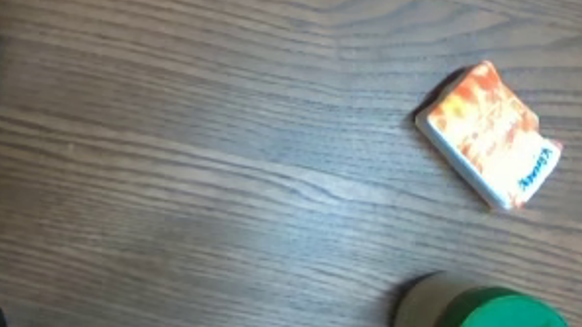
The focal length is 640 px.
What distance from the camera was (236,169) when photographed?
0.373 meters

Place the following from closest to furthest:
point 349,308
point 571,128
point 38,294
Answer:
point 38,294 < point 349,308 < point 571,128

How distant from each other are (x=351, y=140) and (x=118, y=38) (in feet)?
0.492

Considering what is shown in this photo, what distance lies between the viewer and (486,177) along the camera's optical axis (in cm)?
36.3

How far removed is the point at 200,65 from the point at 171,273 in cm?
12.0

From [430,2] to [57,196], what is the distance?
25.1 centimetres

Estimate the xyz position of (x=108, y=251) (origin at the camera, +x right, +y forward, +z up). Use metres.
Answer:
(-0.102, 0.361, -0.048)

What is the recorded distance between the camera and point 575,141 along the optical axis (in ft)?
1.320

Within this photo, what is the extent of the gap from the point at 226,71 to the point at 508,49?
0.179 meters

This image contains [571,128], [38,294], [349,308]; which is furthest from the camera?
[571,128]

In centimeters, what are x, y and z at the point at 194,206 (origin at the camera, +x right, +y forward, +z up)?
(-5.5, 36.8, -2.4)

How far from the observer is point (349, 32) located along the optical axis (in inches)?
15.21

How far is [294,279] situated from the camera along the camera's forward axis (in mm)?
374

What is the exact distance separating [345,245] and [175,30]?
0.531 feet

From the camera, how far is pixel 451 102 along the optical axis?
0.363 m

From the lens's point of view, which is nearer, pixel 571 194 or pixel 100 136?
pixel 100 136

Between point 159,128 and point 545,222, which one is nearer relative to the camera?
point 159,128

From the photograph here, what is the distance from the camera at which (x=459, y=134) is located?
0.362 m

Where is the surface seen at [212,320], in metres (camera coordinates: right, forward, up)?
(-0.044, 0.367, -0.087)

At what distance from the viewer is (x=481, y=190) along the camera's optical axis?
1.241ft

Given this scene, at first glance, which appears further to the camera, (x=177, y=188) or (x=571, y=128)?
(x=571, y=128)

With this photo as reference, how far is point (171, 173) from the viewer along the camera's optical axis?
1.206 ft

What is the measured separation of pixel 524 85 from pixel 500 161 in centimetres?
6.7
